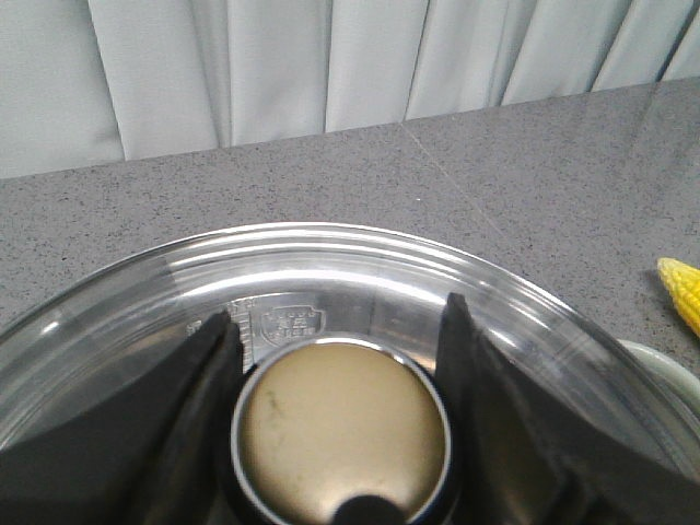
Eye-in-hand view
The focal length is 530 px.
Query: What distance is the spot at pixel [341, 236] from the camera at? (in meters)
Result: approx. 0.216 meters
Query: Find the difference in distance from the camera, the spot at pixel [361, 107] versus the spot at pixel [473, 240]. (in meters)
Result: approx. 0.105 meters
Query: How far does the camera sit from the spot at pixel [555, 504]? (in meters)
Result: approx. 0.071 meters
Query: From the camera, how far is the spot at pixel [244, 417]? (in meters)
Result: approx. 0.099 meters
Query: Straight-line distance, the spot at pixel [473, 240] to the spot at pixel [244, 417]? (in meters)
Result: approx. 0.362 meters
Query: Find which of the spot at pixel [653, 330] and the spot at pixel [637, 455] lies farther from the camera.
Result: the spot at pixel [653, 330]
